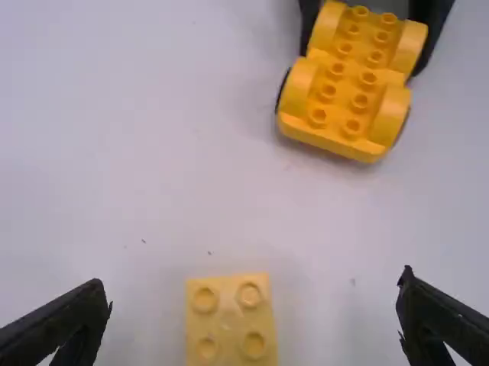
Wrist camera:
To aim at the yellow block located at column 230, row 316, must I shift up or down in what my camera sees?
Down in the wrist-cam view.
